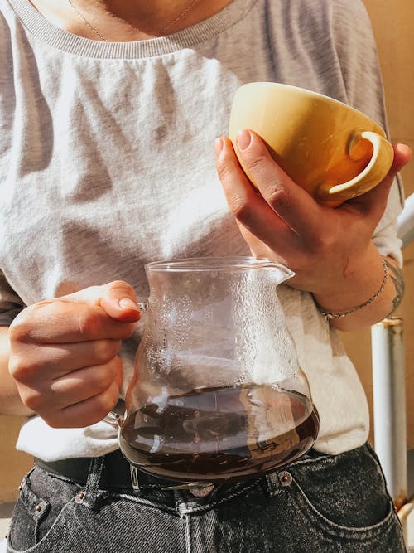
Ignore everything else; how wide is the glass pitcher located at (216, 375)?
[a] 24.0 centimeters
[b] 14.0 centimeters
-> b
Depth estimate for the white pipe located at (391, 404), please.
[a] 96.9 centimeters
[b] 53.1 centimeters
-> a
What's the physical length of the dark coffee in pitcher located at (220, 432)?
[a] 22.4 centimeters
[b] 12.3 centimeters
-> b
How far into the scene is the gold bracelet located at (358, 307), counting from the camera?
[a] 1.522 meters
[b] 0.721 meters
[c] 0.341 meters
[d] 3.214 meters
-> b
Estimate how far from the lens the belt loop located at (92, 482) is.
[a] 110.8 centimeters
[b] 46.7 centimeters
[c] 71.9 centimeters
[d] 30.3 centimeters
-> c
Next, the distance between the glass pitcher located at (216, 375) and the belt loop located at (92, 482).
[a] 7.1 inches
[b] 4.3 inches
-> a
